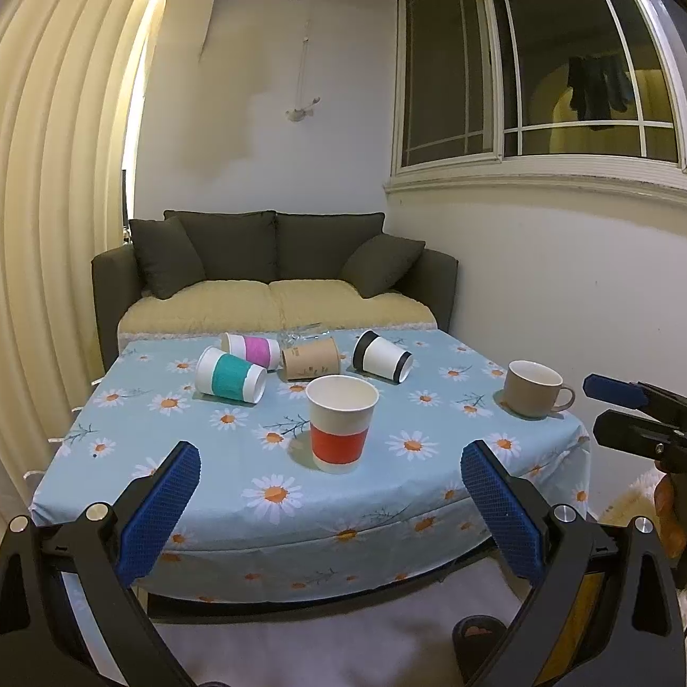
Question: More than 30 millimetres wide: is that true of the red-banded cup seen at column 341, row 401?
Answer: yes

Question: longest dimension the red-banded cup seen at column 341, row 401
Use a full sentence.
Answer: Judging from the image, the red-banded cup seen at column 341, row 401 is about 106 millimetres long.

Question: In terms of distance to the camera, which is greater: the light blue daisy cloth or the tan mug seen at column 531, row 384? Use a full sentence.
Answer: When the light blue daisy cloth and the tan mug seen at column 531, row 384 are compared by camera distance, the farther is the tan mug.

